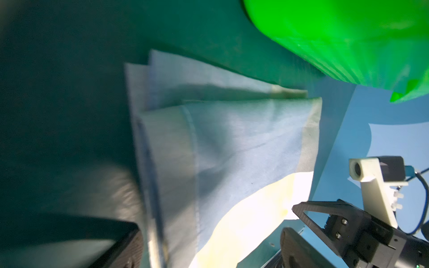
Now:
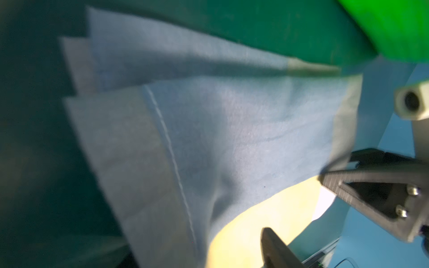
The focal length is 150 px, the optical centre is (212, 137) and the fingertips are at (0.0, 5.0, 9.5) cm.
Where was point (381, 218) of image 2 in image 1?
[326, 238]
